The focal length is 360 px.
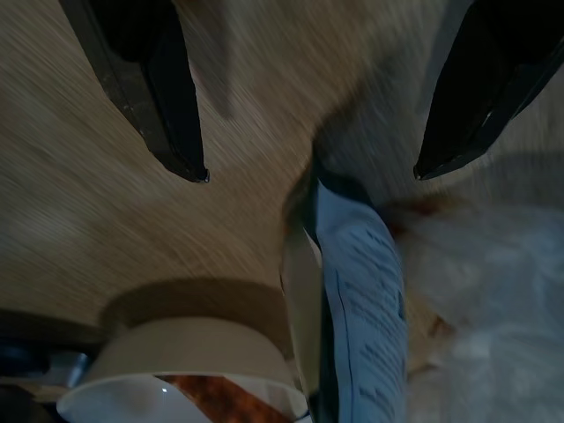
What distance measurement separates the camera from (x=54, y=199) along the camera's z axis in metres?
0.17

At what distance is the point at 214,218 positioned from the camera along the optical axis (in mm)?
189

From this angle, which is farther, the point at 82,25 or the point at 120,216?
the point at 120,216

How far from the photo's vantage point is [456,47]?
8.4 centimetres

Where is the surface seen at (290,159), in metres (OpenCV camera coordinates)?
(0.004, -0.021, 0.162)

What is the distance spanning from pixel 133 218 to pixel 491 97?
16.8 cm

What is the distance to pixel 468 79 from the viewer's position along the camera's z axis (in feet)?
0.26

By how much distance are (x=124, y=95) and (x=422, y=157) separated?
0.265ft

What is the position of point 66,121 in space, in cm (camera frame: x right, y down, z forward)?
(-8.7, -3.5, 14.3)

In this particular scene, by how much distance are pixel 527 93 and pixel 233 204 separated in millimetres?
136

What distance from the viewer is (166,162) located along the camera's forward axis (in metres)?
0.08

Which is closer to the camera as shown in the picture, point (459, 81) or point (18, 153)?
point (459, 81)

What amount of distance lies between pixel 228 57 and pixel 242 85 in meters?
0.01

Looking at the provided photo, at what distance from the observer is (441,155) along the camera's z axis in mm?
93

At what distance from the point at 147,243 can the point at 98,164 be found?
5.5 centimetres

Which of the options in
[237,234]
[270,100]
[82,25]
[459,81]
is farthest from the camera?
[237,234]

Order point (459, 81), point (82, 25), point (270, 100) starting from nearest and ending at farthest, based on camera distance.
point (82, 25), point (459, 81), point (270, 100)

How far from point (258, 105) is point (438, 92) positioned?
0.07 m

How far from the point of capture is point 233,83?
5.35 inches

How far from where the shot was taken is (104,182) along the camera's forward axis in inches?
6.59

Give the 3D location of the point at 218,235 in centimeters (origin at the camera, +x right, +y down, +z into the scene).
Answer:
(-3.5, 1.6, 19.7)

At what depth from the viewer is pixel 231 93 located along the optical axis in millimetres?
139
